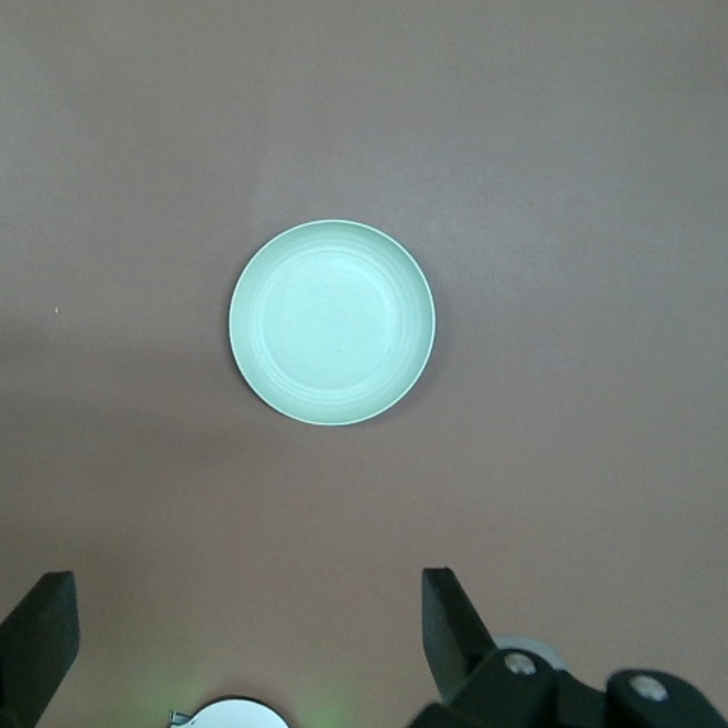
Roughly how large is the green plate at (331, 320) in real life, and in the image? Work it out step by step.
Actual span ≈ 22.6 cm
Edges: (228, 323), (436, 323)
Span in pixels = 436 − 228 = 208 px
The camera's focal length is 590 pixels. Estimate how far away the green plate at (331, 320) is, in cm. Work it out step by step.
Depth = focal length × actual span / span in pixels = 590 × 22.6 / 208 = 64.1 cm
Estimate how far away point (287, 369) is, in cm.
66.1
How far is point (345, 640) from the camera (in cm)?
71.2
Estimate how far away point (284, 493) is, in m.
0.690
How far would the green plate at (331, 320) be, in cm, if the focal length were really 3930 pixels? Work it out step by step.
Depth = focal length × actual span / span in pixels = 3930 × 22.6 / 208 = 427.0 cm
